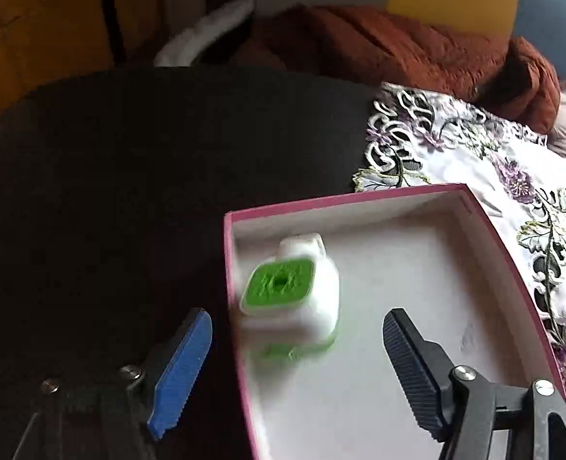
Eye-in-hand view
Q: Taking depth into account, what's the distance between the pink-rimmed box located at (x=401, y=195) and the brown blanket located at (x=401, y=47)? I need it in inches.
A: My estimate is 19.7 inches.
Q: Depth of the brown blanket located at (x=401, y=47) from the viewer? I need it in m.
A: That's 0.512 metres.
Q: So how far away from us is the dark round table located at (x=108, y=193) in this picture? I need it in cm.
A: 24.0 centimetres from the camera.
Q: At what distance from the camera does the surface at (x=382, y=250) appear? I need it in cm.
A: Its depth is about 20.7 centimetres.
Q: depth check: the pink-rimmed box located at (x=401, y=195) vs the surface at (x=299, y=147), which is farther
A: The surface at (x=299, y=147) lies farther out.
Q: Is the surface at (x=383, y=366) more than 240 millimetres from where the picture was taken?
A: no
